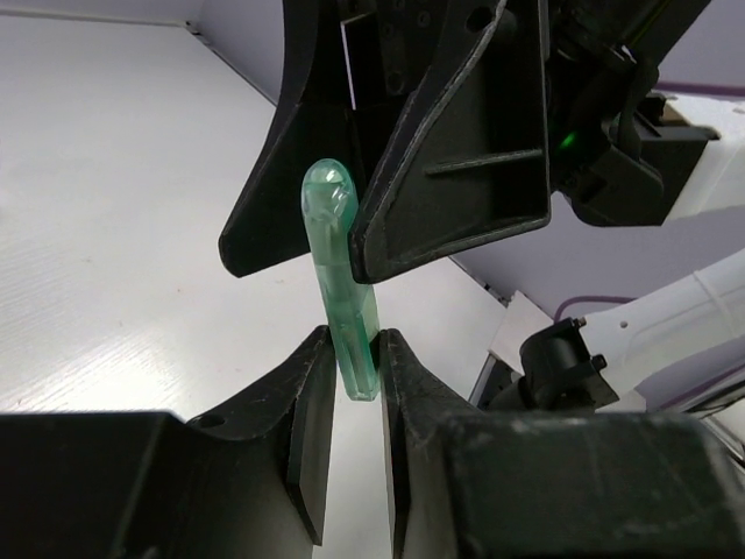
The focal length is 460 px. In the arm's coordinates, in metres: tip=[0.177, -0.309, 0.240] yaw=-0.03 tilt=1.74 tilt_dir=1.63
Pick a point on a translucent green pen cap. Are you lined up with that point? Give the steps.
Translucent green pen cap: pixel (345, 291)
Going straight down, the gripper lands at: (358, 335)
Gap right in the picture ≈ -0.018 m
Gap up in the picture ≈ -0.014 m (measured parallel to the ground, though from here the point appears above the landing spot)
Picture right, in the arm's axes = (cos(yaw), sin(yaw)) = (cos(-0.03), sin(-0.03)) = (1.000, -0.030)
Picture up, in the arm's axes = (-sin(yaw), cos(yaw)) = (0.030, 1.000)
Move = gap right · picture right + gap up · picture up = -0.018 · (1.000, -0.030) + (-0.014) · (0.030, 1.000) = (-0.018, -0.013) m
Target = tip + move = (0.177, -0.309) + (-0.018, -0.013) = (0.159, -0.322) m
Length of the move = √((-0.018)² + (-0.013)²) = 0.022 m
Lined up (within 0.02 m)? 0.022 ≥ 0.02, so no
